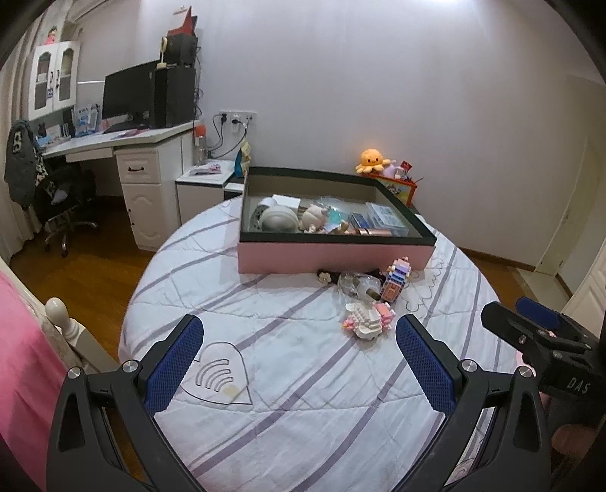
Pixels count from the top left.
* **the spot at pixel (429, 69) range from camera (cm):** 97.6
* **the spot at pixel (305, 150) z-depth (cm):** 141.6
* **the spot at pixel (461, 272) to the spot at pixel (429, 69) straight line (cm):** 146.8
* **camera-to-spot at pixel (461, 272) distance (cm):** 34.3
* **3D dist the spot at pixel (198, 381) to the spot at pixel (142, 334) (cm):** 7.9
